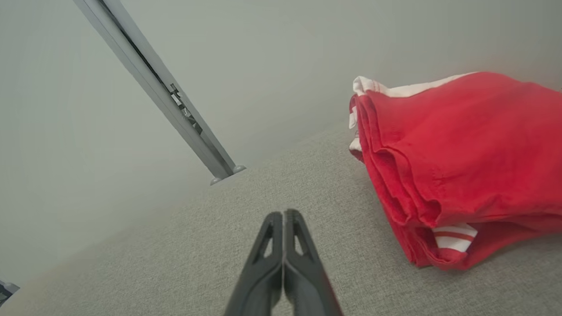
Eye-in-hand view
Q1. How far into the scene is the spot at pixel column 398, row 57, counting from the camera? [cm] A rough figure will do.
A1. 68 cm

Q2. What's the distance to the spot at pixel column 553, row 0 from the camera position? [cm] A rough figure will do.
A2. 62 cm

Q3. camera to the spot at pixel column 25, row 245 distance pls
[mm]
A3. 910 mm

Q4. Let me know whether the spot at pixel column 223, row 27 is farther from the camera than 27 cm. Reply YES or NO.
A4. YES

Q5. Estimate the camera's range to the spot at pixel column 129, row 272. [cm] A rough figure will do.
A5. 39 cm

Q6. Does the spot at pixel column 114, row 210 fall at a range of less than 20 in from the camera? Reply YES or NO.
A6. NO

